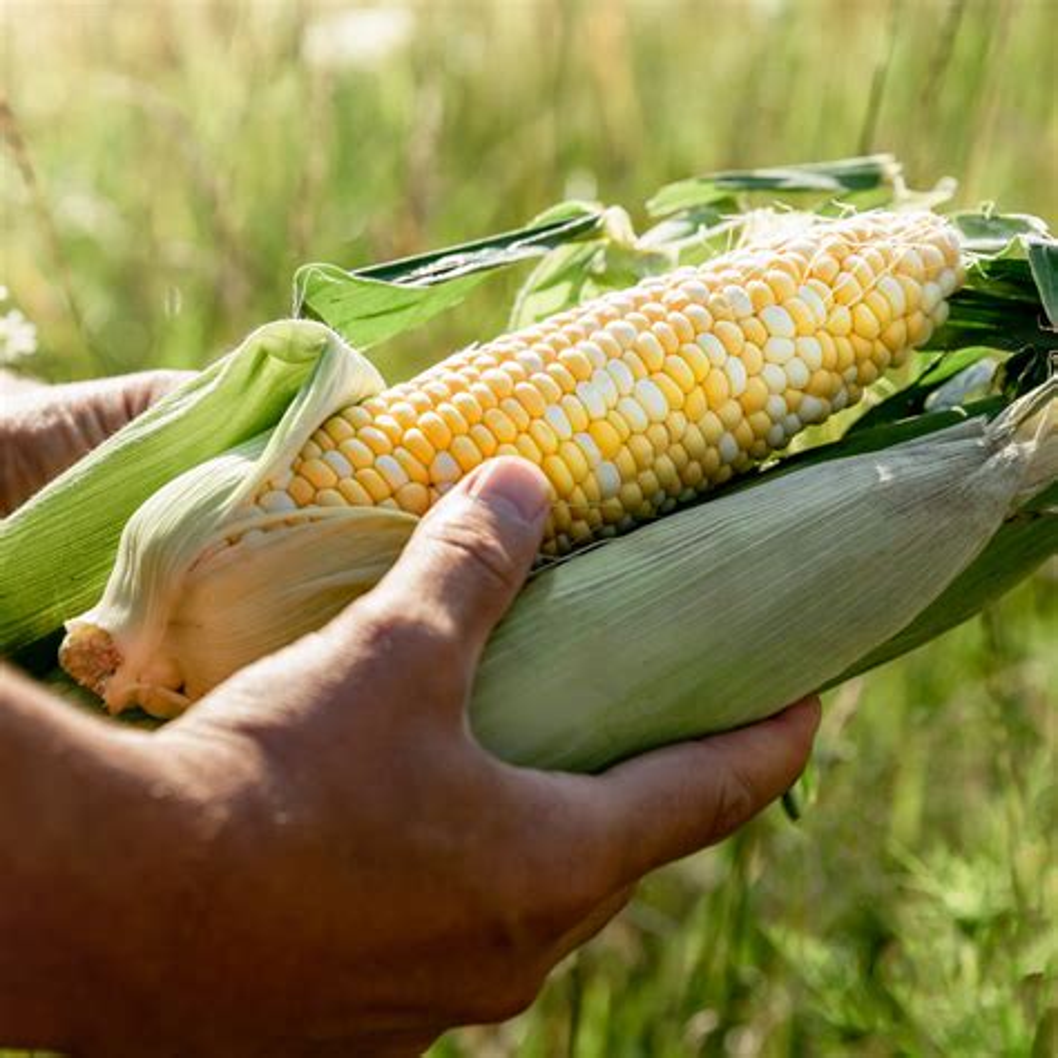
The range from the camera to the corn on the cob seen at column 516, row 396 is 57.4cm.
The breadth of the corn on the cob seen at column 516, row 396 is about 4.6cm.
The green husk leaf seen at column 427, row 277 sits 62.2cm from the camera.
Physically, the corn on the cob seen at column 516, row 396 is about 20.7cm in length.
